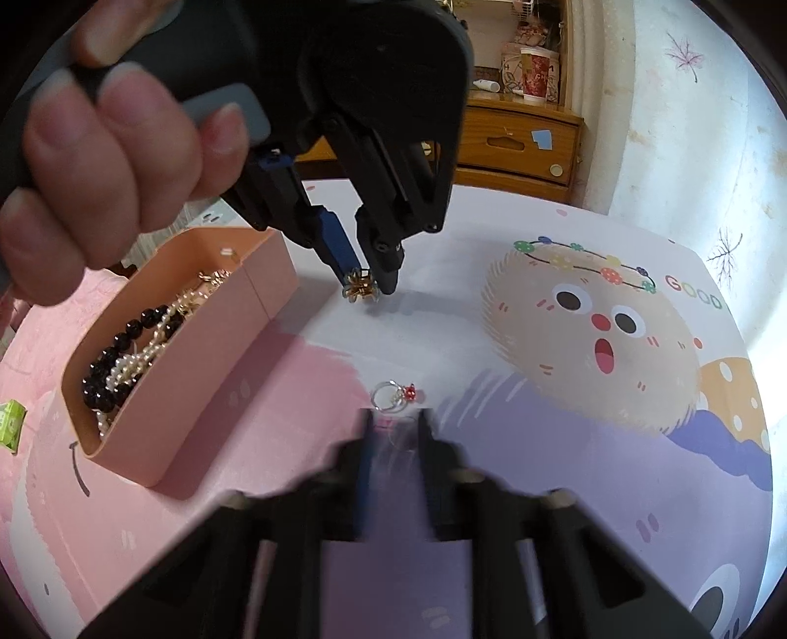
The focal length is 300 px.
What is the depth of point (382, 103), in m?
0.066
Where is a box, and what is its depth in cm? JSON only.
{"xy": [146, 435], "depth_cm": 10.7}
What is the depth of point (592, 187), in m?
0.446
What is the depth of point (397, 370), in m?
0.155
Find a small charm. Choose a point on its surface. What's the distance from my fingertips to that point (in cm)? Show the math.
Where the fingertips would meet: at (397, 421), depth ≈ 12.9 cm
Small charm: at (359, 282), depth ≈ 16.7 cm
Ahead = object depth - fingertip depth = 16.7 - 12.9 = 3.8 cm
Right of the fingertips ≈ -2.1 cm
Down from the fingertips ≈ -6.8 cm
Total distance = √(ahead² + right² + down²) = √(3.8² + (-2.1)² + (-6.8)²) = 8.1 cm
